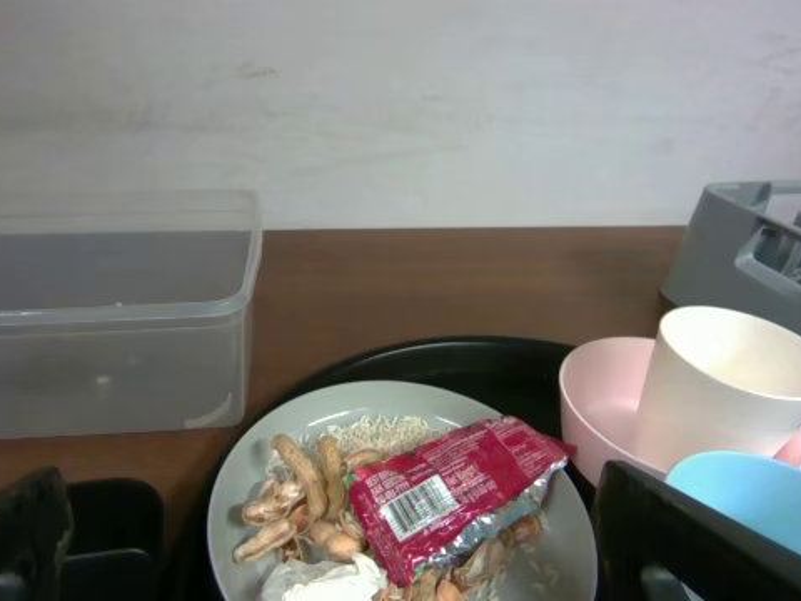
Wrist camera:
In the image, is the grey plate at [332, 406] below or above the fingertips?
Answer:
above
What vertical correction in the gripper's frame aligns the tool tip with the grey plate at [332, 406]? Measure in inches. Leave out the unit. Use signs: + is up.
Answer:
-5.3
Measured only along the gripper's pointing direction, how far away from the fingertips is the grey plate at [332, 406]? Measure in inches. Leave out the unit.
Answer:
8.0
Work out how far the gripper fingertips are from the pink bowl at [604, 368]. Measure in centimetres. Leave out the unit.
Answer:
30.0
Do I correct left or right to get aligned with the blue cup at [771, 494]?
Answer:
right
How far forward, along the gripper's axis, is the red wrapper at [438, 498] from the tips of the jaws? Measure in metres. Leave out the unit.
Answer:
0.113
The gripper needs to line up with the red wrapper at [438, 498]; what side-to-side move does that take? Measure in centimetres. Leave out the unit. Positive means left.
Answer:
-4.7
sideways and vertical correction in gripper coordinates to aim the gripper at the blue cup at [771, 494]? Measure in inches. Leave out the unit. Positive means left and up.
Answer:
-6.8, -3.5
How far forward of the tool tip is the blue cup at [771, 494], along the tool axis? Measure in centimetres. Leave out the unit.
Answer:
8.5
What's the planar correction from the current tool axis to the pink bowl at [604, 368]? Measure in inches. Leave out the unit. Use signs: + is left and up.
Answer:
-6.7, -4.6
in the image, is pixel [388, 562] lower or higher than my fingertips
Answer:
lower
